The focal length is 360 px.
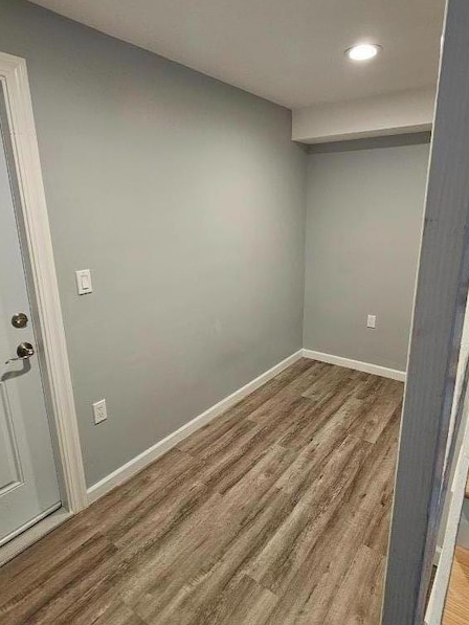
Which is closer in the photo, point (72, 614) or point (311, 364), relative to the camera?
point (72, 614)

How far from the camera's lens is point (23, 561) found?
5.71ft

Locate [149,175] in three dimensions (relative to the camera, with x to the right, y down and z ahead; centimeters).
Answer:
(-47, -77, 203)

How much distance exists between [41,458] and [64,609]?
2.10ft

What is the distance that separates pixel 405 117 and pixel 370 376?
7.16ft

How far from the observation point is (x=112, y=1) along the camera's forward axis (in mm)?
1433

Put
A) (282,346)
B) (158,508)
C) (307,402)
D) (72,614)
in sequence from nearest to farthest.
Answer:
(72,614)
(158,508)
(307,402)
(282,346)

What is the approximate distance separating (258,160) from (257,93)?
0.46 meters

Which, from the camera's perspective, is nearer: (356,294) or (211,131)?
(211,131)

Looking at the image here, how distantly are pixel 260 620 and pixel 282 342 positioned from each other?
2.28 meters

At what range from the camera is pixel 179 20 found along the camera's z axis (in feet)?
5.14

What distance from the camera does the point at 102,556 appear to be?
1736 mm

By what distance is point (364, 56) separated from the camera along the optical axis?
1.88 m

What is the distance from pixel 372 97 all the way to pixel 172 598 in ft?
10.5

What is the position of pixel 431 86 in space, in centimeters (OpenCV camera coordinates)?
(135, -154, 234)

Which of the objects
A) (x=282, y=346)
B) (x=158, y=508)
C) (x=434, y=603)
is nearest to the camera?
(x=434, y=603)

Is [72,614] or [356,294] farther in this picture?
[356,294]

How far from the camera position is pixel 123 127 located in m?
1.85

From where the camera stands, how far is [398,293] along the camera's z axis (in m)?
3.11

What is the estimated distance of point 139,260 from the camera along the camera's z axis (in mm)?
2074

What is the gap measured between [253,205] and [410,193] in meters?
1.31

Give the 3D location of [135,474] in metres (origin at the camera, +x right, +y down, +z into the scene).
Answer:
(-0.58, 0.96, 2.24)

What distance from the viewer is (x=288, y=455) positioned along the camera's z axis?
2.34m
